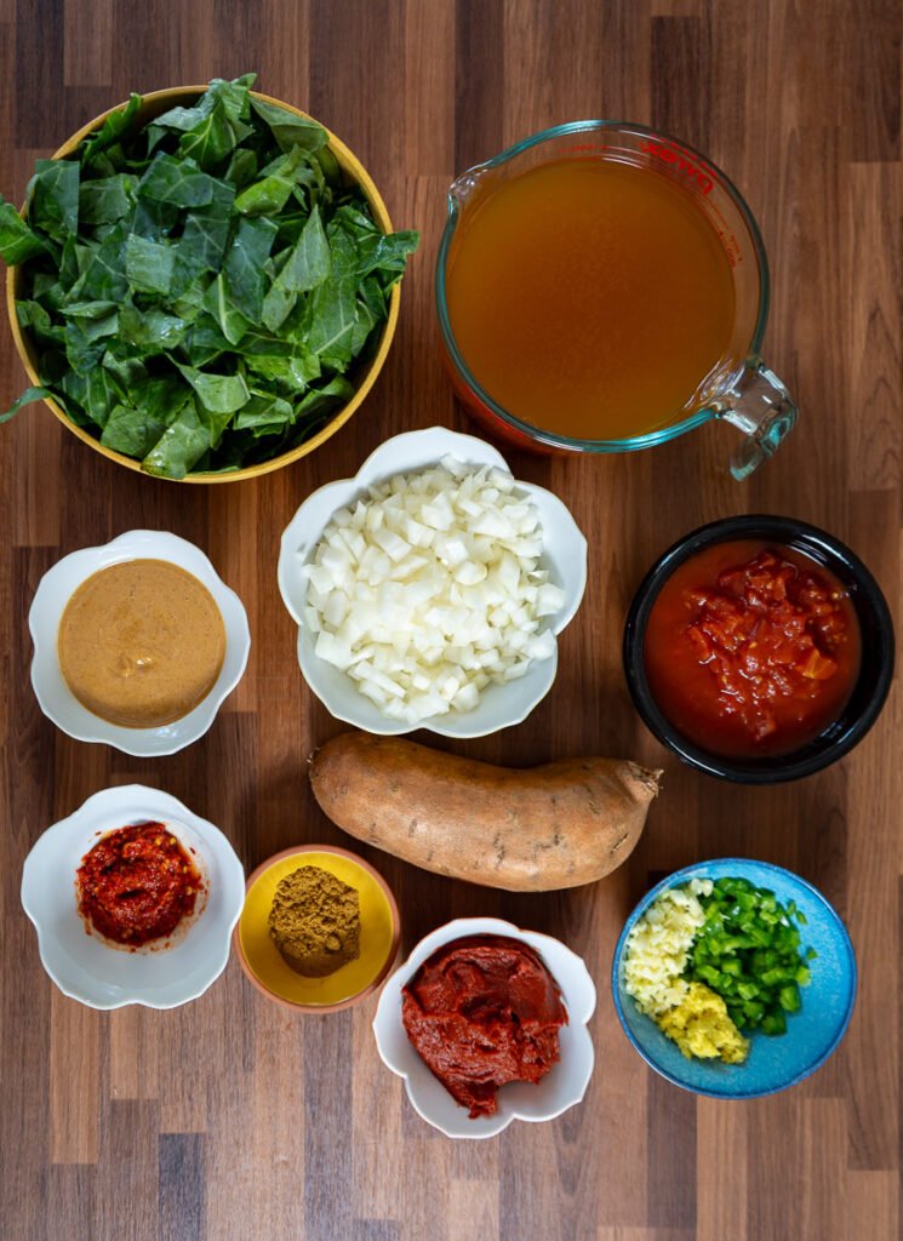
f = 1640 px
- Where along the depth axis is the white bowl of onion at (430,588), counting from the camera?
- 76.6 cm
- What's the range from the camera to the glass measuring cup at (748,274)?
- 74.9 cm
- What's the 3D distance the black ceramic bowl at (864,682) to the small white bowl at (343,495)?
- 26.5 cm
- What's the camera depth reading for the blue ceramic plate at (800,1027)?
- 81.9 cm
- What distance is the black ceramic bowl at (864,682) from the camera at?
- 78.3 cm
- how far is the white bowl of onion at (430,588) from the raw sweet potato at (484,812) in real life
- 11.8 cm
